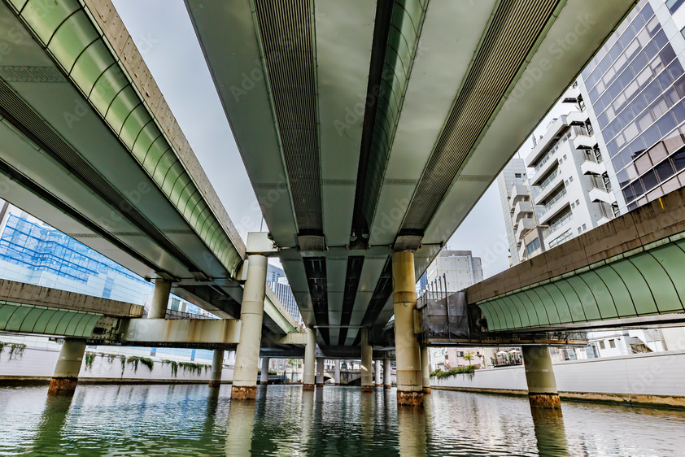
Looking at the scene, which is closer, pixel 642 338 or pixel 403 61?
pixel 403 61

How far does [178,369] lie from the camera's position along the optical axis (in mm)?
62201

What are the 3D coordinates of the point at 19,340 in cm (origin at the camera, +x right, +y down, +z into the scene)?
(-3073, 1063, 3551)

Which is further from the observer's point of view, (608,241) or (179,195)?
(179,195)

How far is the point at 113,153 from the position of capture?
1242 centimetres

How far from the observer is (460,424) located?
1537cm

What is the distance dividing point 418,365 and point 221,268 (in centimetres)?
1430

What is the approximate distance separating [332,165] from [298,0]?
679cm

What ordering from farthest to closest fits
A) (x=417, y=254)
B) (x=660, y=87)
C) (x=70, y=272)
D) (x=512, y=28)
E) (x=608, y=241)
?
1. (x=70, y=272)
2. (x=660, y=87)
3. (x=417, y=254)
4. (x=608, y=241)
5. (x=512, y=28)

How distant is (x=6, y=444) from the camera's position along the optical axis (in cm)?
813

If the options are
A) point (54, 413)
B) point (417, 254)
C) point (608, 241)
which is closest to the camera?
point (608, 241)

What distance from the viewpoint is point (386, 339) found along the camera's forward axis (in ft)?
178

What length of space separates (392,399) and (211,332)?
649 inches

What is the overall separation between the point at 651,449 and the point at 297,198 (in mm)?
14059

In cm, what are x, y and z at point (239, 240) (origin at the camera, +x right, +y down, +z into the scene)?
(-712, 79, 2619)

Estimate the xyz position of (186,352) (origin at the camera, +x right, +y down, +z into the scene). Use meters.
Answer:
(-29.17, 23.09, 71.20)

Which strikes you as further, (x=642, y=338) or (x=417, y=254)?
(x=642, y=338)

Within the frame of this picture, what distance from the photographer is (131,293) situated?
6922cm

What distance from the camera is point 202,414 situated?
16671 millimetres

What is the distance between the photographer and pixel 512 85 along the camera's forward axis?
424 inches

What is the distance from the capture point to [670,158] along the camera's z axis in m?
29.5

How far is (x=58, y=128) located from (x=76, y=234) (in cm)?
1177

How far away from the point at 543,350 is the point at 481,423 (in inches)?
386
